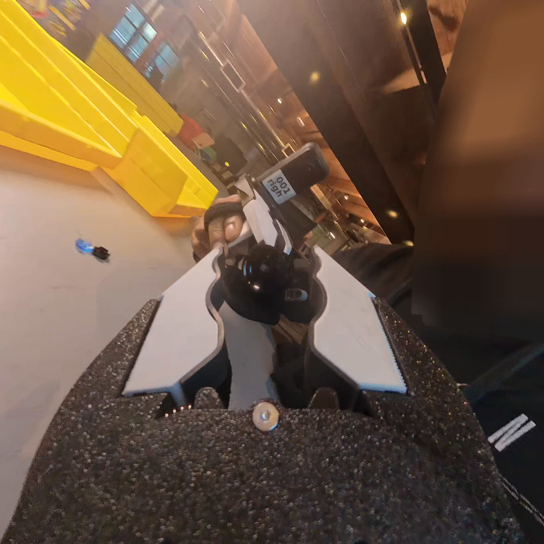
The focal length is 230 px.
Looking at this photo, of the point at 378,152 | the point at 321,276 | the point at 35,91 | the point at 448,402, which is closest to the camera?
the point at 448,402

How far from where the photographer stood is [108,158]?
1.112ft

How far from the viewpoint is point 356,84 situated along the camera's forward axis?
330.1 cm

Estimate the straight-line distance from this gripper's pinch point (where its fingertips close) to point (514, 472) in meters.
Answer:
0.239

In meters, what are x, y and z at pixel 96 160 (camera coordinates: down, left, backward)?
(-0.160, 0.251, -0.326)

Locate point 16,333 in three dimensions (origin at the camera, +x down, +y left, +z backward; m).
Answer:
(0.037, 0.155, -0.139)

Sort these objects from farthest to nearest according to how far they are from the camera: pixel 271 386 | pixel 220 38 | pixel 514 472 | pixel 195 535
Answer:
1. pixel 220 38
2. pixel 271 386
3. pixel 514 472
4. pixel 195 535

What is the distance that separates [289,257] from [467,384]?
205 millimetres

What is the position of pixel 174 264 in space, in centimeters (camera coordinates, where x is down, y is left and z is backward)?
(-1.2, 15.2, -35.5)

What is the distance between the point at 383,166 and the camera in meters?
3.873

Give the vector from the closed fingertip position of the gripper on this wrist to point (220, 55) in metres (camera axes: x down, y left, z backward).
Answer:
(-4.222, 1.008, -4.323)

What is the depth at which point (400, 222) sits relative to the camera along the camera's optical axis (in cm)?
471.3

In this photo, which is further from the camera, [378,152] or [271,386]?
[378,152]

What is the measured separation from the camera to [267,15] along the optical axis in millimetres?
2936

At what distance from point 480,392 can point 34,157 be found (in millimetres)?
529

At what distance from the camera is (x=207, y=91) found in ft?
15.074

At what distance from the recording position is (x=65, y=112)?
348mm

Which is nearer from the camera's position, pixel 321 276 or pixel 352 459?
pixel 352 459

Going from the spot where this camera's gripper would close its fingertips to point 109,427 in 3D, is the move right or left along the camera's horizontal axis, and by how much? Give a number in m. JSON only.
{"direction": "left", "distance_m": 0.038}

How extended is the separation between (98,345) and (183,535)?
177 mm

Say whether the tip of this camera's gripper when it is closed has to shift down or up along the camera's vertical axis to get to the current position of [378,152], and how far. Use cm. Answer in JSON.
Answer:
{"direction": "up", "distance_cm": 193.4}

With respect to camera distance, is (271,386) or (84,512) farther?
(271,386)

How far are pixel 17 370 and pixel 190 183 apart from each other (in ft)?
1.772

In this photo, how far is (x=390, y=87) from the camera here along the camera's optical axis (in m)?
3.044

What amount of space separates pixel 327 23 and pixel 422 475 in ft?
14.335

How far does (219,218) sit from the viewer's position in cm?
22.9

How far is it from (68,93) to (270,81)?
5483 millimetres
